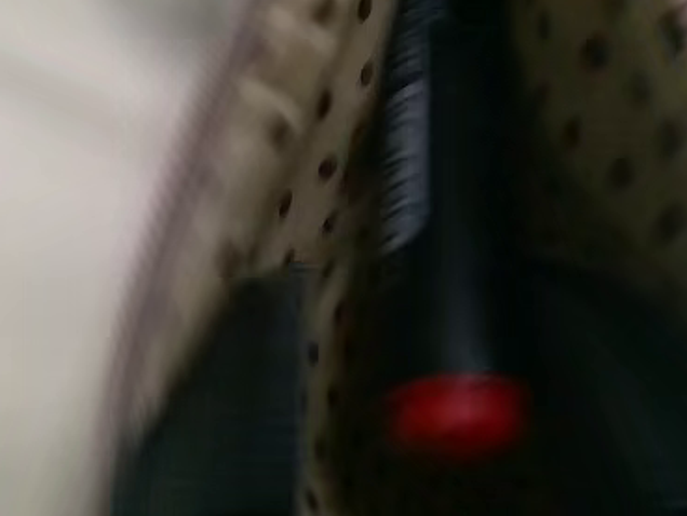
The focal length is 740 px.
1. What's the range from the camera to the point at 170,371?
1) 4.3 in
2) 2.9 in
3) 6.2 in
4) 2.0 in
2
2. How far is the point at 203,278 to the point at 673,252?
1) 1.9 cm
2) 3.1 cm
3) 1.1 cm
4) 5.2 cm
4
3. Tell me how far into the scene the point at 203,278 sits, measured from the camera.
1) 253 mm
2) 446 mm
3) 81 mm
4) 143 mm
3
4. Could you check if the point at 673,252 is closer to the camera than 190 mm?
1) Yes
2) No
1
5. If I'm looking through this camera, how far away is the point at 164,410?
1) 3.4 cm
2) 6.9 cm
2
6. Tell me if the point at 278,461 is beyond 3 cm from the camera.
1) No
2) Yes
2
